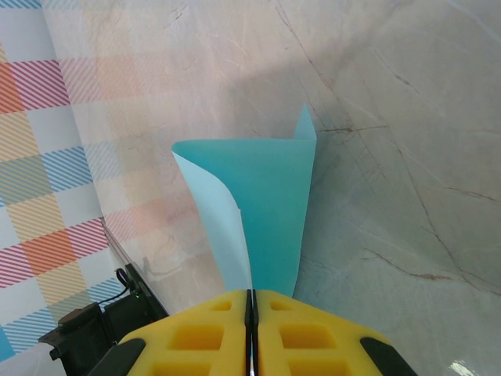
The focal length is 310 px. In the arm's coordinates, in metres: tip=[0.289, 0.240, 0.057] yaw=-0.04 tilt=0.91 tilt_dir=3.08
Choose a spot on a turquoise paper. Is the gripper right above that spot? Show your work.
Turquoise paper: at (260, 176)
Spot straight below the gripper: (350, 244)
Error right in the picture ≈ -0.028 m
Error up in the picture ≈ 0.026 m
Picture right, in the arm's axes = (cos(yaw), sin(yaw)) = (cos(-0.04), sin(-0.04)) = (0.999, -0.040)
Picture up, in the arm's axes = (-sin(yaw), cos(yaw)) = (0.040, 0.999)
Move = error right · picture right + error up · picture up = -0.028 · (0.999, -0.040) + 0.026 · (0.040, 0.999) = (-0.027, 0.027) m
New position = tip + move = (0.289, 0.240) + (-0.027, 0.027) = (0.262, 0.267) m
Length of the move = √((-0.027)² + 0.027²) = 0.038 m
Lined up (within 0.02 m)? 0.038 ≥ 0.02, so no
